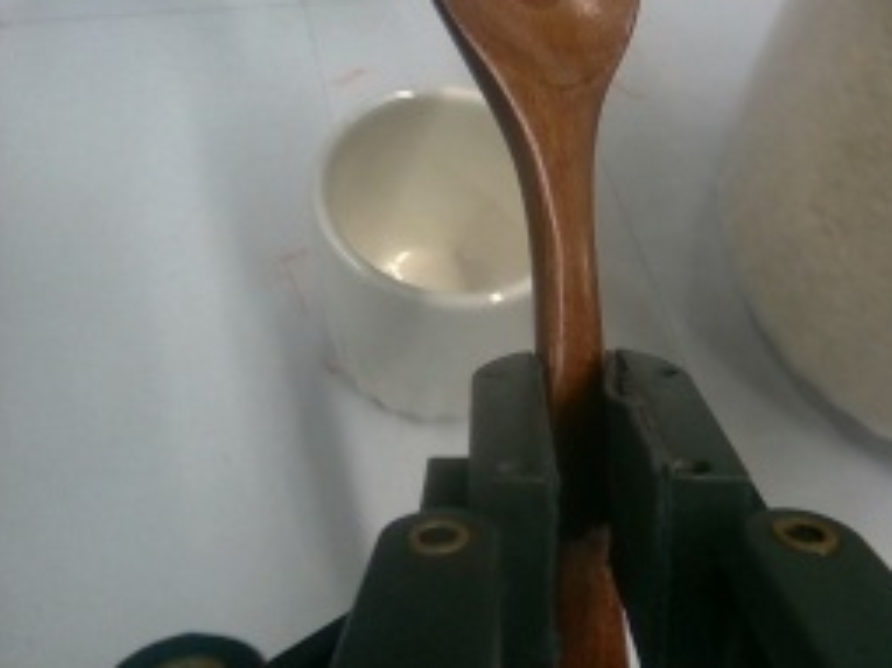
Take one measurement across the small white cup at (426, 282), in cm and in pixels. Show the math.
Actual size ≈ 8.6 cm
Opposite edges: (407, 92), (440, 419)
Size in the image = √((440 − 407)² + (419 − 92)²) = 329 px
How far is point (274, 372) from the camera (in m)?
0.22
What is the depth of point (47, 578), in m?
0.19
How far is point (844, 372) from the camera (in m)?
0.21
